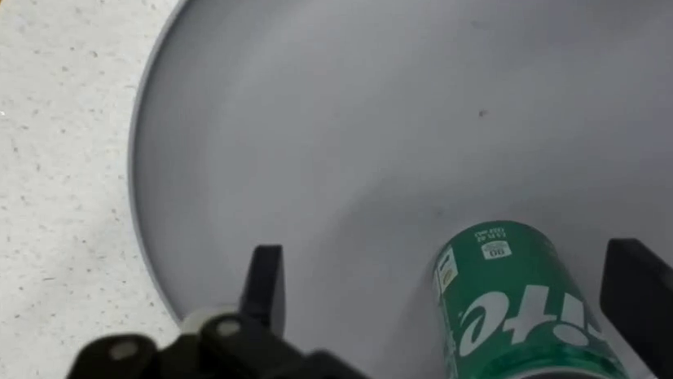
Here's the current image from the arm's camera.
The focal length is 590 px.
Q: distance between the gray plate at (376, 76) and the Sprite can at (522, 311)? Measure in cm. Digits only. Answer: 11.2
Q: distance between point (474, 244) and point (295, 139)? Measure in cm. Digits only. Answer: 8.9
Q: distance between point (335, 373) and point (402, 334)? Measure in cm. Digits only. Answer: 20.5
Q: distance between point (539, 299) and point (560, 157)? Measure in cm. Digits only. Answer: 8.0
Which is further off, the Sprite can at (522, 311) or the gray plate at (376, 76)? Answer: gray plate
